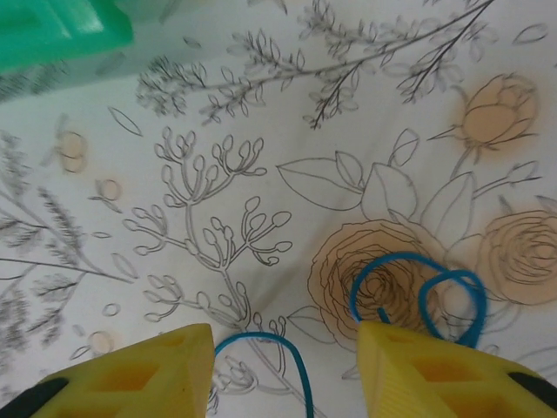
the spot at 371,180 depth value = 96 mm
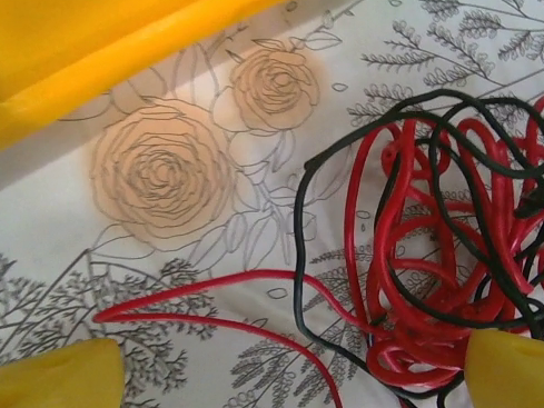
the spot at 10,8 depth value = 78 mm
